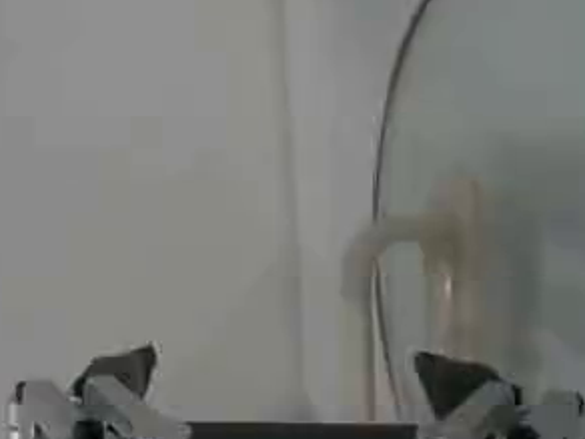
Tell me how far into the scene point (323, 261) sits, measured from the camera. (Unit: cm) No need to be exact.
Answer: 56 cm
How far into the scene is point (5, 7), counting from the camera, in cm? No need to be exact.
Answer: 54 cm
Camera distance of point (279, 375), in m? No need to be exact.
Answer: 0.66 m
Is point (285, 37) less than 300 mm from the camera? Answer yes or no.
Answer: no
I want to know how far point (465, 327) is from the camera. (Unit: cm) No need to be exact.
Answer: 33 cm
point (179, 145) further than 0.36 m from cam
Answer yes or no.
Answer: yes
